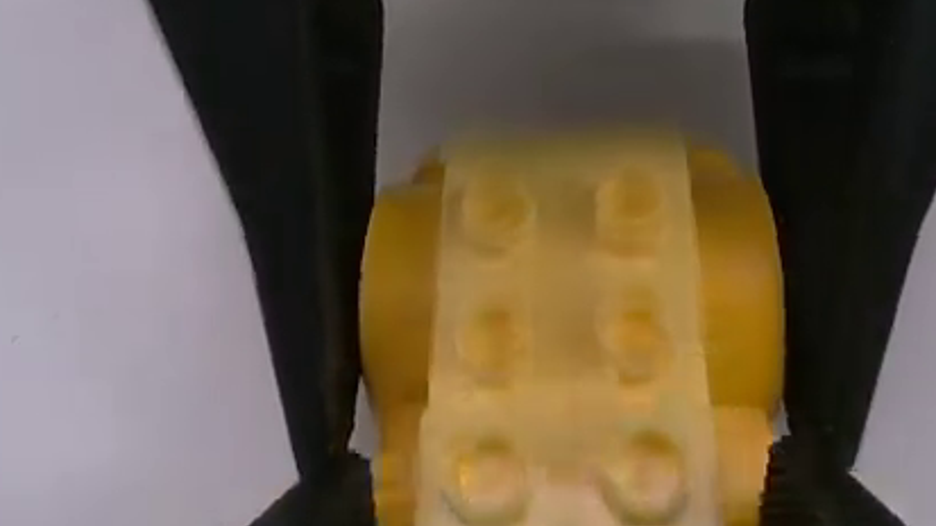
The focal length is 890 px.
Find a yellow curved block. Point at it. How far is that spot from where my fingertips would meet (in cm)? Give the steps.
Where the fingertips would meet: at (570, 493), depth ~ 9.5 cm
Yellow curved block: at (574, 298), depth ~ 10.0 cm
Forward = object depth - fingertip depth = 10.0 - 9.5 = 0.5 cm
Right of the fingertips ~ 0.1 cm
Down from the fingertips ~ -2.0 cm
Straight-line distance = sqrt(forward**2 + right**2 + down**2) = sqrt(0.5**2 + 0.1**2 + (-2.0)**2) = 2.1 cm
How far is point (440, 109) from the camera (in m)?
0.169
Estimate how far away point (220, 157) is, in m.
0.095
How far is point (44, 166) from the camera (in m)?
0.167
